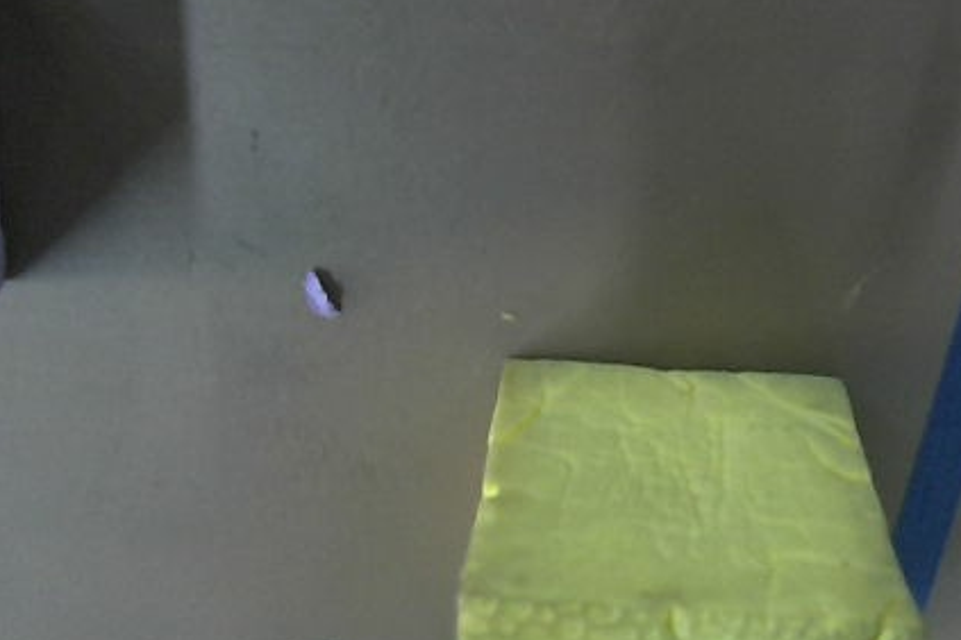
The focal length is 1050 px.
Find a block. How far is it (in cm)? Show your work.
Position in the image: (691, 622)
Opposite edges: (462, 588), (905, 588)
Size in the image = 905 - 462 = 443 px
True size ≈ 5.6 cm
Depth = focal length · true size / size in the image = 1050 · 5.6 / 443 = 13.3 cm
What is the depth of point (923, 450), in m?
0.188
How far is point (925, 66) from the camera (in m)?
0.160
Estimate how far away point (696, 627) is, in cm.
12.8
